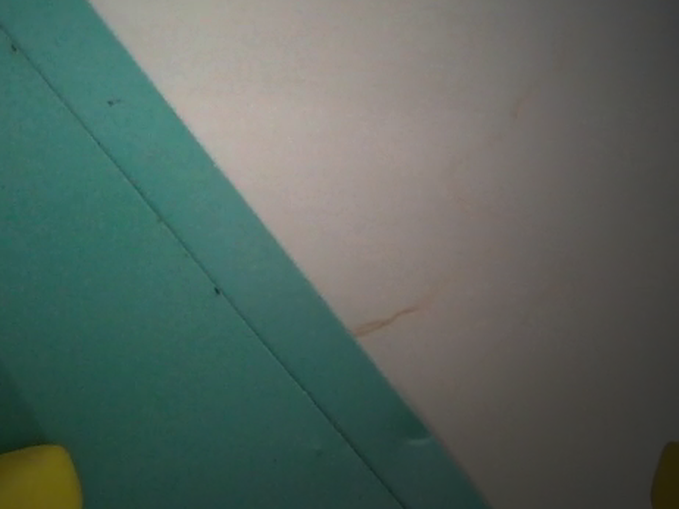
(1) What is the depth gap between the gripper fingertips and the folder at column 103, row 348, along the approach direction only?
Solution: 1.0 cm
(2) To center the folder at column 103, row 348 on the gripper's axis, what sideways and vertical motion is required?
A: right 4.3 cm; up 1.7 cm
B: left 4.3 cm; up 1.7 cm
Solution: B
